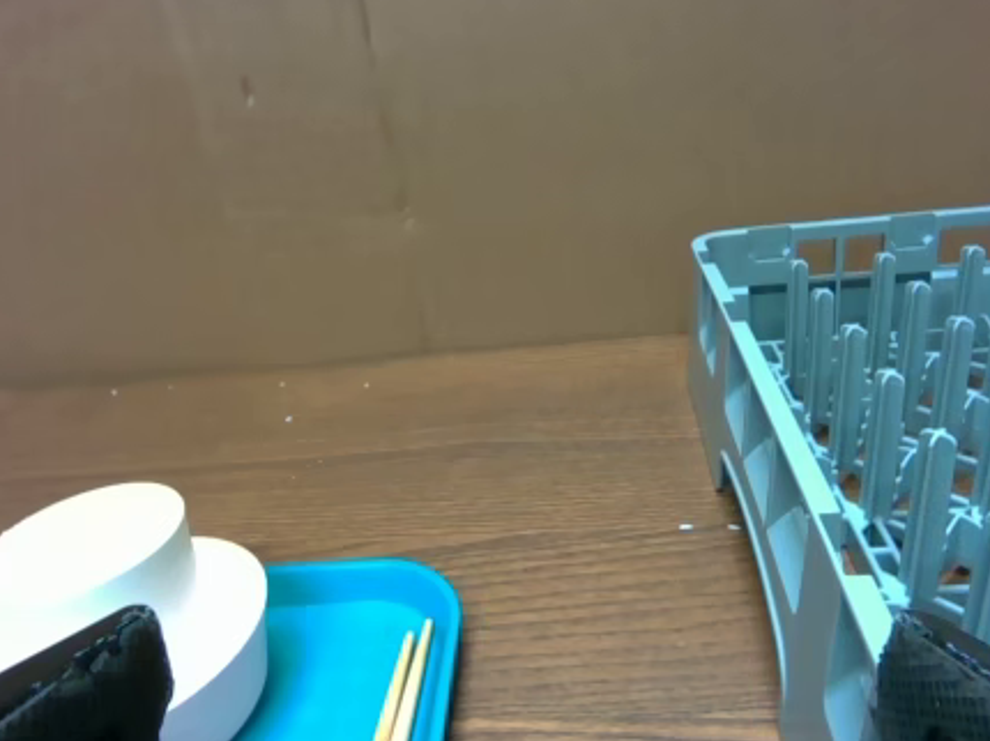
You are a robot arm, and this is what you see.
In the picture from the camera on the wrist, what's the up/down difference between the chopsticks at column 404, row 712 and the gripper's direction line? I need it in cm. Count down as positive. 18.5
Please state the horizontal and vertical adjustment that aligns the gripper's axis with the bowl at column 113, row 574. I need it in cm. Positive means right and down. (-15.1, 11.0)
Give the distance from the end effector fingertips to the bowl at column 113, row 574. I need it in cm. 23.8
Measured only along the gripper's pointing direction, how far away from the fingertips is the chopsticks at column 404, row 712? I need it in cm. 15.1
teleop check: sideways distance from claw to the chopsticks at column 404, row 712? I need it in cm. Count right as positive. -4.9
